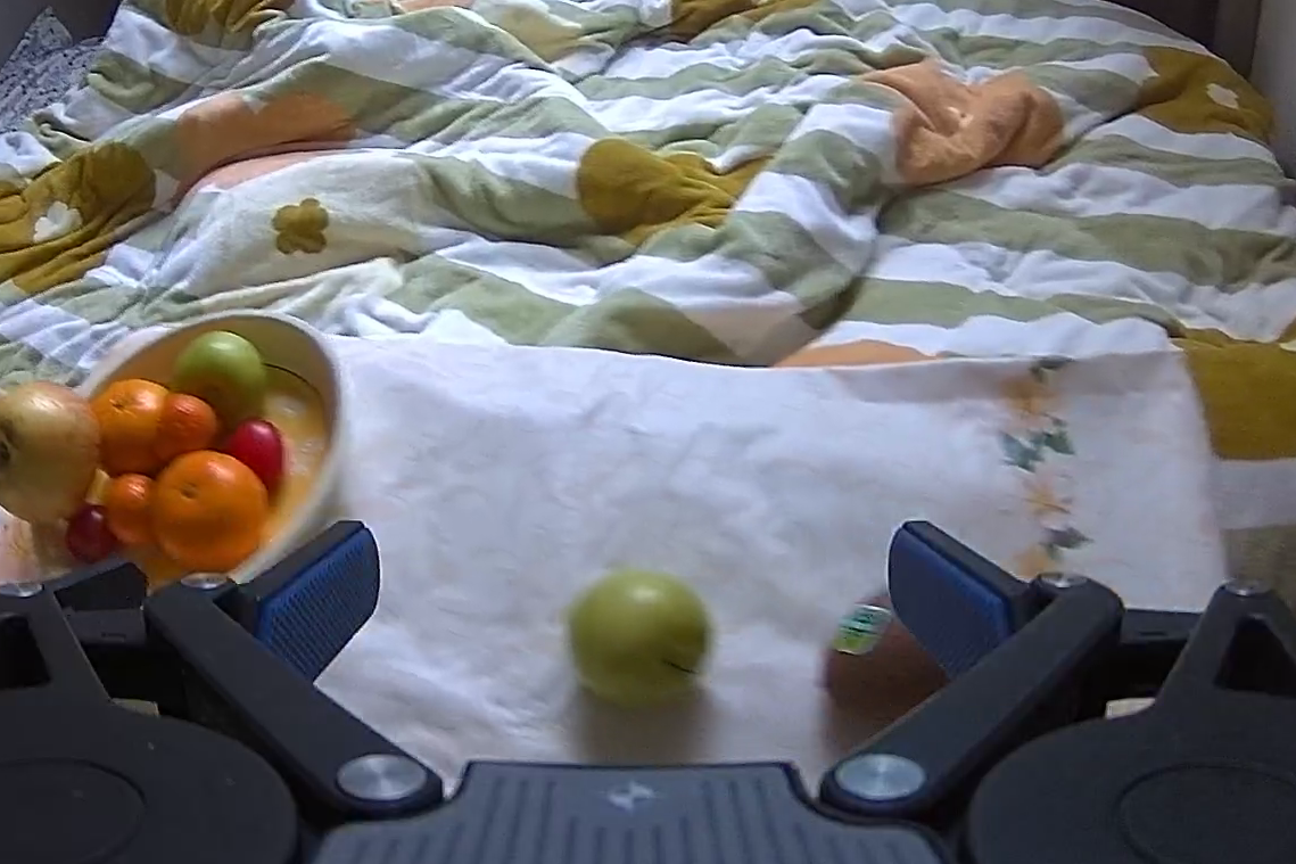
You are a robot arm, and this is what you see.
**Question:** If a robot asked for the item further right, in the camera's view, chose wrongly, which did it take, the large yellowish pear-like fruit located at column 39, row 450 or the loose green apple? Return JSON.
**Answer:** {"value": "the large yellowish pear-like fruit"}

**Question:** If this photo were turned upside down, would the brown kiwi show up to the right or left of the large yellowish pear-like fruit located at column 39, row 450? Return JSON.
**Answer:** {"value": "left"}

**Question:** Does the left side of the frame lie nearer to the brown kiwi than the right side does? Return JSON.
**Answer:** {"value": "no"}

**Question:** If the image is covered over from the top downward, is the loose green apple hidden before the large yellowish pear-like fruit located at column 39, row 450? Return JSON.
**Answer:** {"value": "no"}

